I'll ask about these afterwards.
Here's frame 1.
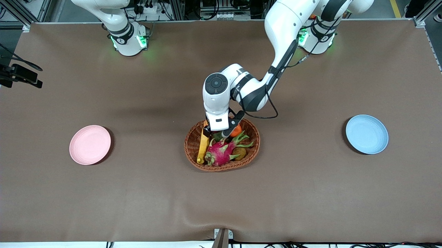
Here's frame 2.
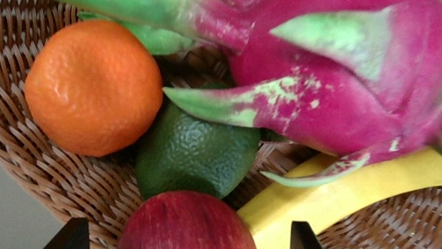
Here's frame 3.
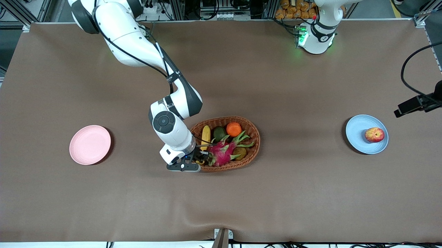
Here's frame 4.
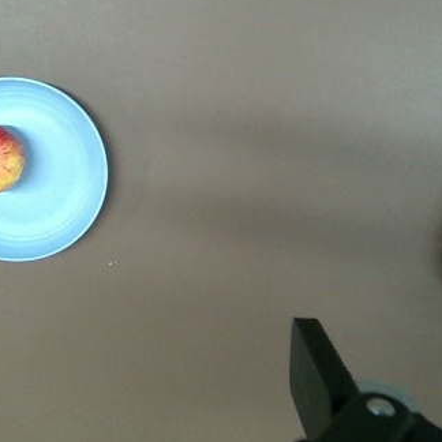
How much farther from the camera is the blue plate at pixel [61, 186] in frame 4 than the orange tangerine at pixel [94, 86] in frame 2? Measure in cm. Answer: 42.6 centimeters.
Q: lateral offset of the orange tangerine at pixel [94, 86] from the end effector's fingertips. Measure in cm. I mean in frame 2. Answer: Left 4.3 centimeters.
